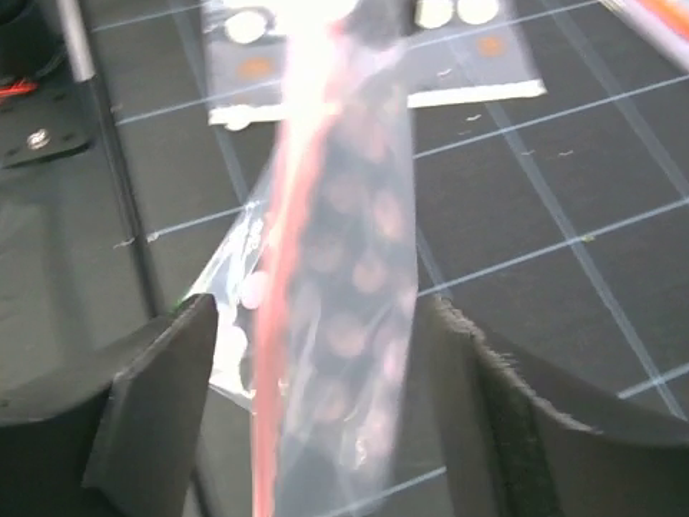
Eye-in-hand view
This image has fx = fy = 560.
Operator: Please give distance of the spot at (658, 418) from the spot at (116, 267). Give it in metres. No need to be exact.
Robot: 0.36
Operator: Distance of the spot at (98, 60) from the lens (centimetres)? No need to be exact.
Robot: 45
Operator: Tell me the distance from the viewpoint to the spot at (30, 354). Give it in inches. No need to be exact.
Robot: 14
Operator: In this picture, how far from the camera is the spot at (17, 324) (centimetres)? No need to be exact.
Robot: 36
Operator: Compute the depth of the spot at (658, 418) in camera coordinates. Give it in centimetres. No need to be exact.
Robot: 7
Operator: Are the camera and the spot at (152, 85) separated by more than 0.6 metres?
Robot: No
